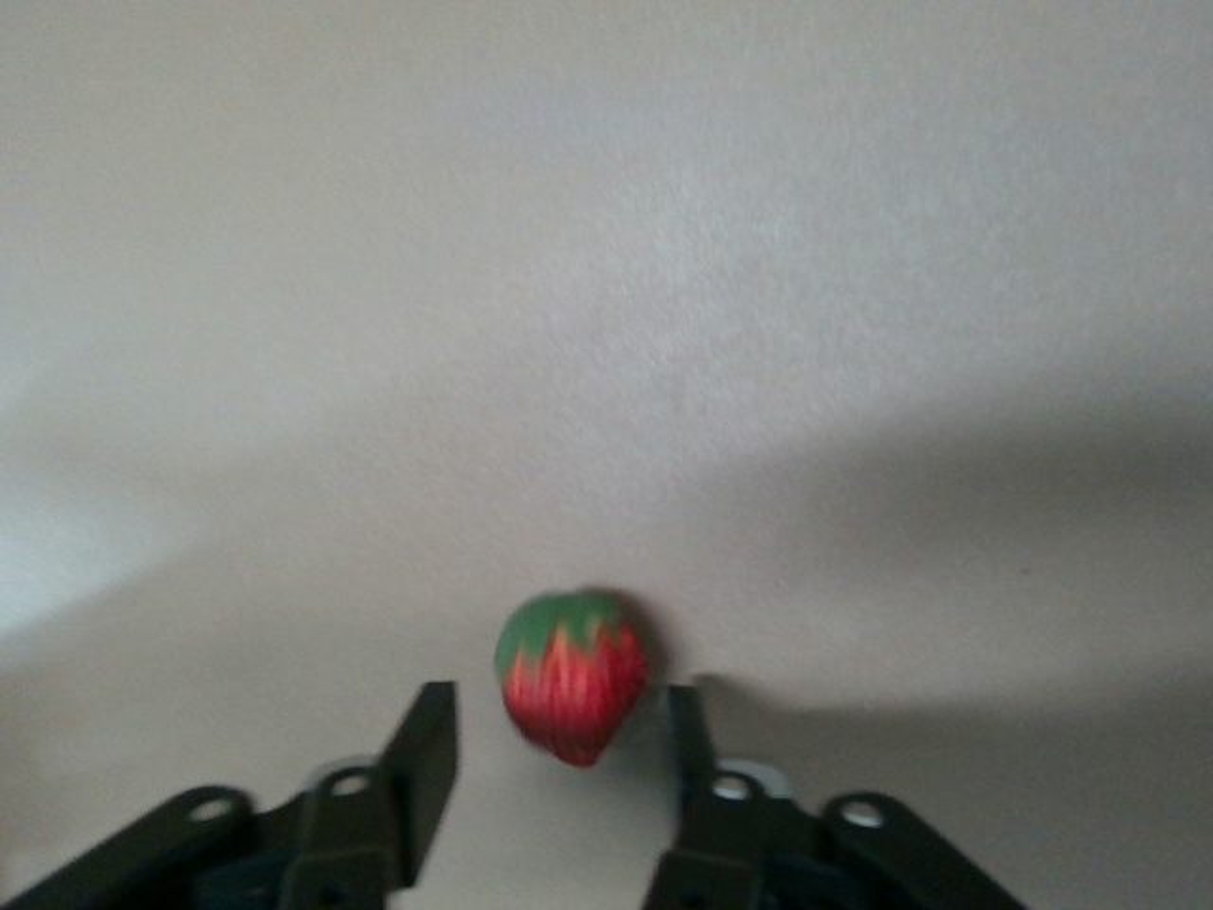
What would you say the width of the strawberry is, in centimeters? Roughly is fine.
3 centimetres
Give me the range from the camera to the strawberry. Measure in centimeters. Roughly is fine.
15 centimetres
